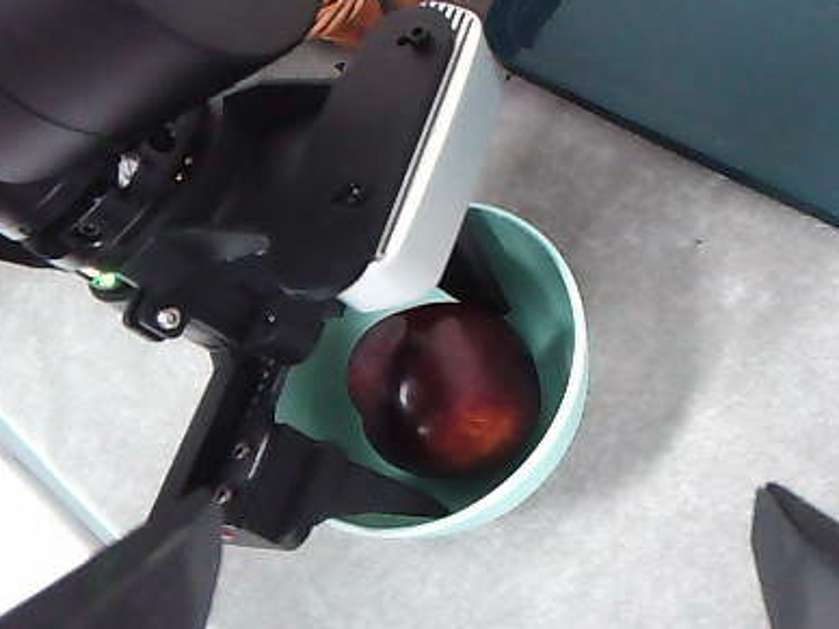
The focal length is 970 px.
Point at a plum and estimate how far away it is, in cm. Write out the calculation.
Location: (442, 375)
Edges: (349, 389), (539, 389)
Size in the image = 539 - 349 = 190 px
Physical size ≈ 6.4 cm
Depth = focal length × physical size / size in the image = 970 × 6.4 / 190 = 32.7 cm
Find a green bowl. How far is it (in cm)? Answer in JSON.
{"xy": [535, 275], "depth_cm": 33.3}
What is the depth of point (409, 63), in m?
0.224
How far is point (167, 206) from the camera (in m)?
0.227
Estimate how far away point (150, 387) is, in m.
0.429
